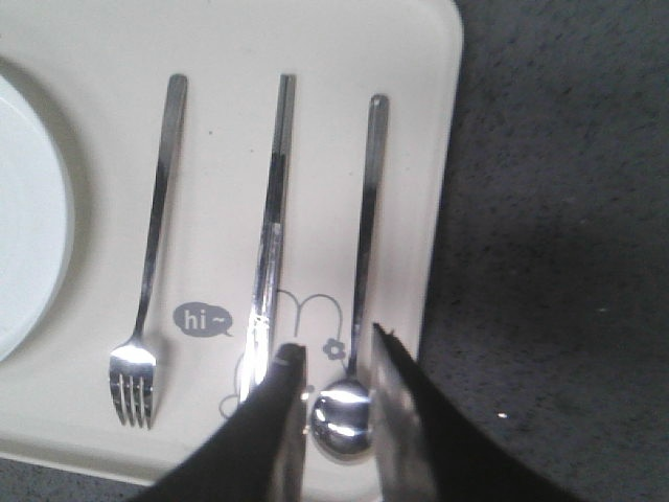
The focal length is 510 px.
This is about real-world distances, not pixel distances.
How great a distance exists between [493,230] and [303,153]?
0.103 meters

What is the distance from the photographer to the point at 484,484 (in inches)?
2.49

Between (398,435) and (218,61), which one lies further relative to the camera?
(218,61)

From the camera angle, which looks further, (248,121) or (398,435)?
(248,121)

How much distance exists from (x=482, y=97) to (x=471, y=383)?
0.141 meters

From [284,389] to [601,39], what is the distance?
0.242 metres

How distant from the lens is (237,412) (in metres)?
0.083

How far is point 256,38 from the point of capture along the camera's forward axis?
267 mm

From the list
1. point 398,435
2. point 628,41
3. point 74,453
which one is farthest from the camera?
point 74,453

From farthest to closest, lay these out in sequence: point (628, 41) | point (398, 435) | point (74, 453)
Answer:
point (74, 453) > point (628, 41) > point (398, 435)

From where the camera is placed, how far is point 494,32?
0.253 metres

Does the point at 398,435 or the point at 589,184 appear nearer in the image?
the point at 398,435

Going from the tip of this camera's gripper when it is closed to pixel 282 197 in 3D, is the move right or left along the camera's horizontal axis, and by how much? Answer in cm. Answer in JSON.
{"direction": "left", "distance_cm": 2.8}

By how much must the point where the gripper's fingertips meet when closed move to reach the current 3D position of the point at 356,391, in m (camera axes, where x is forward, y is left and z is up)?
(0.144, -0.010, -0.045)

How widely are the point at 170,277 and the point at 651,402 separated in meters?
0.244

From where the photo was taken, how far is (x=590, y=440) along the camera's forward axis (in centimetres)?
24.9

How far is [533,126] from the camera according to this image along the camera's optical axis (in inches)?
9.92

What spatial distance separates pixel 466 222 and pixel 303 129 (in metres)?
0.095

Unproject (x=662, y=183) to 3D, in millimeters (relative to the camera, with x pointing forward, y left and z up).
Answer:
(246, -157, 26)

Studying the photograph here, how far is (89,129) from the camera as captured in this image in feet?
0.903

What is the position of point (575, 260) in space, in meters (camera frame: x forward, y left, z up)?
(0.250, -0.118, -0.011)

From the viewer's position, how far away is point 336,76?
0.262 meters

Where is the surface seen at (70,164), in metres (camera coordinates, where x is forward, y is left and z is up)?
(0.276, 0.139, 0.039)

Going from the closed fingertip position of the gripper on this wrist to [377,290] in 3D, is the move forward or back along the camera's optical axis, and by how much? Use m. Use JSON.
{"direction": "forward", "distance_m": 0.143}

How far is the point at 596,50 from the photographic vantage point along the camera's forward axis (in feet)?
0.816

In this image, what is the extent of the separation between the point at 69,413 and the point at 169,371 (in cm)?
6.1

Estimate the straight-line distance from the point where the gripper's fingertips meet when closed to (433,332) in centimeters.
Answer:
15.0
